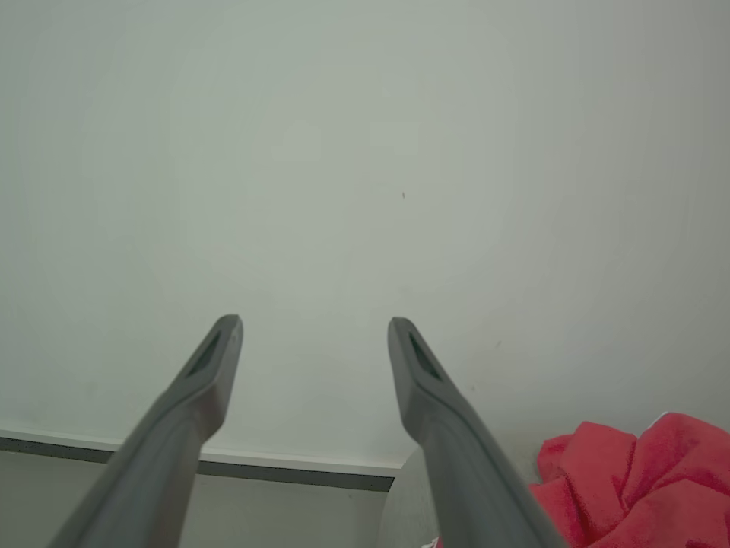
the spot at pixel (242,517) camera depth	25.7 inches
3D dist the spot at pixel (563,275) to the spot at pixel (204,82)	24.2 inches
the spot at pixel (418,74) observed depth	21.2 inches
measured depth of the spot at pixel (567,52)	20.9 inches
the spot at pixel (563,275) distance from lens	24.1 inches
